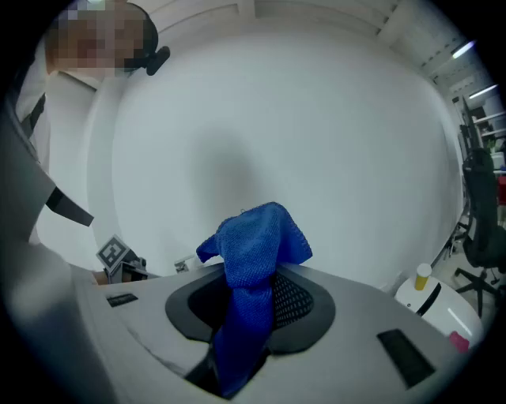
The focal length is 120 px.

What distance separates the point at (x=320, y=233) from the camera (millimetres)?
542 mm
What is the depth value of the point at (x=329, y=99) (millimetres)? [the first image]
524 mm
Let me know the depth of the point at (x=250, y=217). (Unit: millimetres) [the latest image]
108 mm
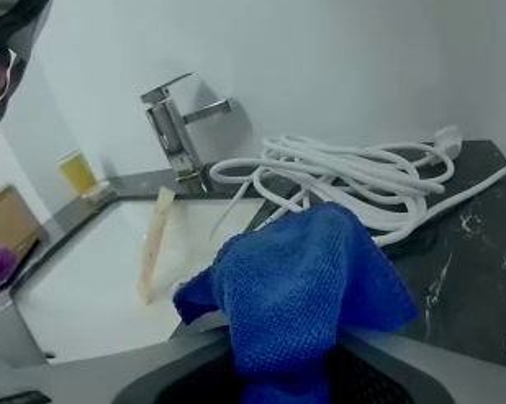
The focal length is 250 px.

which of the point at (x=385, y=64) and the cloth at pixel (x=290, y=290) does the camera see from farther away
The point at (x=385, y=64)
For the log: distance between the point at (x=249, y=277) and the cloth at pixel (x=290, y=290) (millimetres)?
17 mm
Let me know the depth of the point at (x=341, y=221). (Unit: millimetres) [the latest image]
106 mm
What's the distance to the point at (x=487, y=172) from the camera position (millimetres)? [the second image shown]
221 mm
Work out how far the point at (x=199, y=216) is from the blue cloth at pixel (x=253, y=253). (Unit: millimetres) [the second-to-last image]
521 mm
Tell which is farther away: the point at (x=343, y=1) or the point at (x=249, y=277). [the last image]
The point at (x=343, y=1)
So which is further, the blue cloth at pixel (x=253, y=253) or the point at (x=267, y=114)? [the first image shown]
The point at (x=267, y=114)
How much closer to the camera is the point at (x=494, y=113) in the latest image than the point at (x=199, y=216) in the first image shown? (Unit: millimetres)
285 mm
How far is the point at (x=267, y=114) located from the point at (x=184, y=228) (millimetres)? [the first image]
715 mm
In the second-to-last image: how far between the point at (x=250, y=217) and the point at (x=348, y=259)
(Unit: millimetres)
753 mm
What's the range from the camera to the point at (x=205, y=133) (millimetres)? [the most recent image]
530 mm
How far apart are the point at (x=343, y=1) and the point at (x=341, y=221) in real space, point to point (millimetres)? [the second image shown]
360 mm
